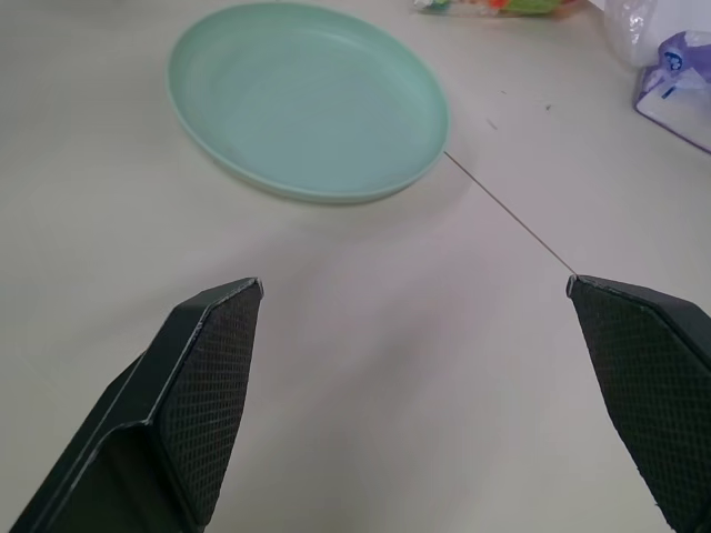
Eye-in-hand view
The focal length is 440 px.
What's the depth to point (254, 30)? 337 millimeters.
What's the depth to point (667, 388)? 69 millimeters.
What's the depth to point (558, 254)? 328 millimeters.
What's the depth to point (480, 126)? 393 millimeters.
